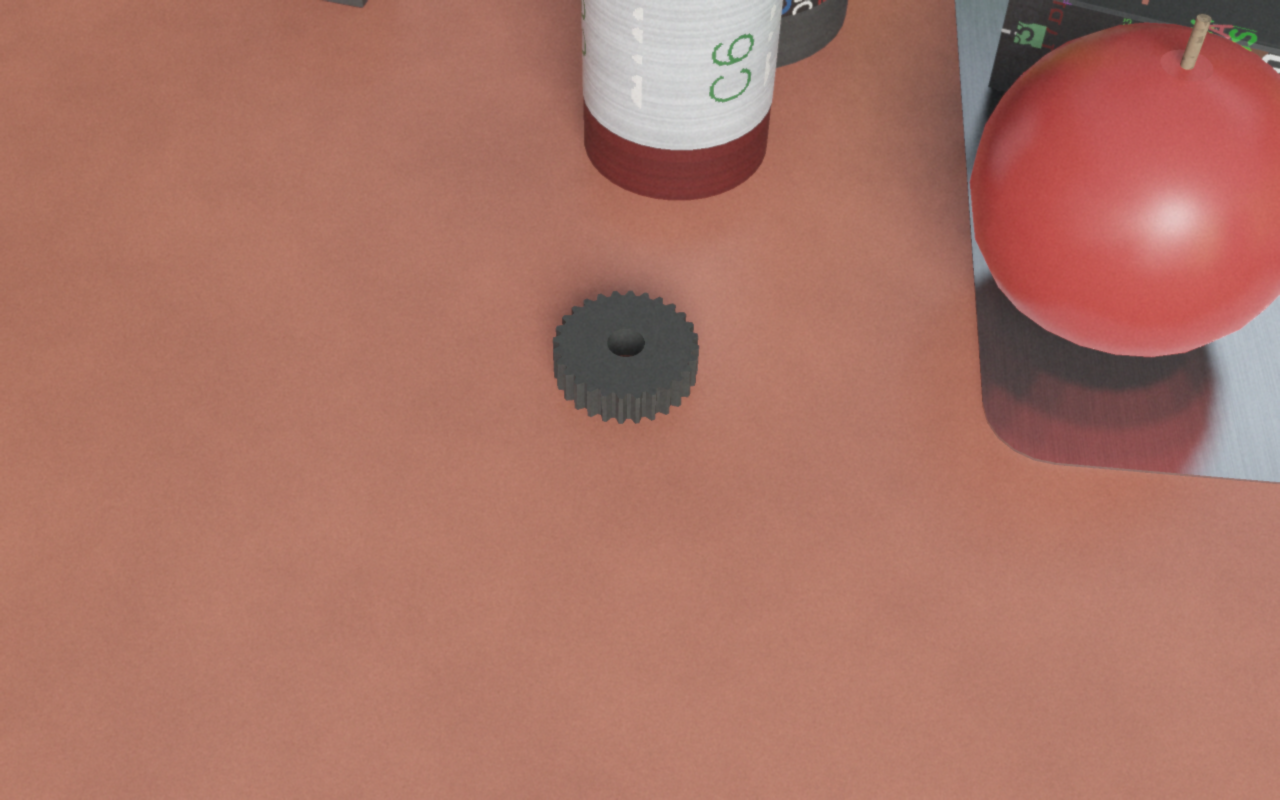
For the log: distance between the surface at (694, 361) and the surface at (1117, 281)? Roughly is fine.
3 in
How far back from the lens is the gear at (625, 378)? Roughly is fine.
11 in
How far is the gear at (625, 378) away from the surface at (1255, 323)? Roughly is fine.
5 in
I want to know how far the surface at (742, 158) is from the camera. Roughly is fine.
13 in
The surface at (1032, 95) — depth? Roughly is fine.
11 in
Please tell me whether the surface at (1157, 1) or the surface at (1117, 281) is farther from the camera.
the surface at (1157, 1)
